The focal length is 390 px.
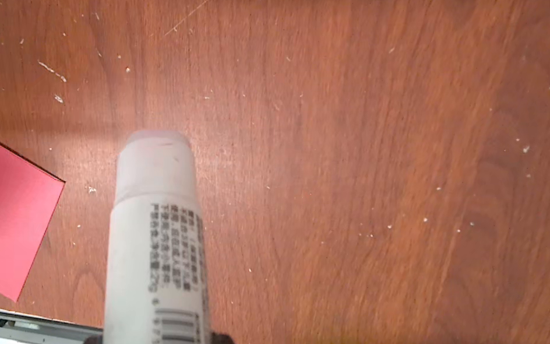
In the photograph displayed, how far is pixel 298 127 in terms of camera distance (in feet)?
0.679

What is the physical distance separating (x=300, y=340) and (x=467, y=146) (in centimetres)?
13.8

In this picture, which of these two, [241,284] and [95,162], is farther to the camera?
[241,284]

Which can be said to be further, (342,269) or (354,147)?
(342,269)

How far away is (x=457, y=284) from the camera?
245mm

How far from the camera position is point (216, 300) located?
0.820ft

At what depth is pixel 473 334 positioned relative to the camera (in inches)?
10.14

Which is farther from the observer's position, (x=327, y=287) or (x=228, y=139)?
(x=327, y=287)

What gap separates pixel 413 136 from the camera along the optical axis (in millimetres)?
211

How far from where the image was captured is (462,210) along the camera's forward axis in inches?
8.95

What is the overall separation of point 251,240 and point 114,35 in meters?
0.130

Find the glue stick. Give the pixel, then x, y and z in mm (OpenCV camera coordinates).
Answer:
(154, 255), at (-26, 17, 83)

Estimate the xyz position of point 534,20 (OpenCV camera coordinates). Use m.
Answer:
(0.102, -0.060, 0.195)

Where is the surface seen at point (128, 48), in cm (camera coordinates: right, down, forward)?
(-7.5, -5.9, 18.6)

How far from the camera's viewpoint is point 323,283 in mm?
245

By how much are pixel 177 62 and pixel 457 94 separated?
129 millimetres

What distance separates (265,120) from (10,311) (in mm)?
227

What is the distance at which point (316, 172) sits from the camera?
217mm
